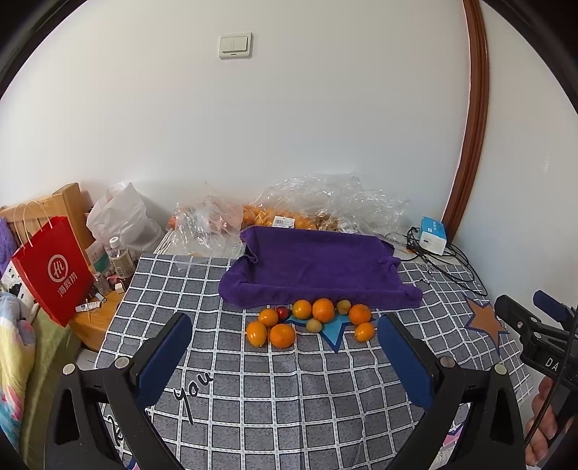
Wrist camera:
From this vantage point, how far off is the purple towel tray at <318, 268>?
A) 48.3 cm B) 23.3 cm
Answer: A
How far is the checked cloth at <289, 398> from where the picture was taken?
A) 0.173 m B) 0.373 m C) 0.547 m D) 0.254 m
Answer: D
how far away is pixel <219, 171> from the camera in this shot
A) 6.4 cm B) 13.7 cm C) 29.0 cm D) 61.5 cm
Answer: D
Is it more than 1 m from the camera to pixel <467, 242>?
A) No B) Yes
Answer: A
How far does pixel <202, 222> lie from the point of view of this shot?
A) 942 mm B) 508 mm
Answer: B
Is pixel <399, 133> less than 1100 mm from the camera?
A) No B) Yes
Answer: B
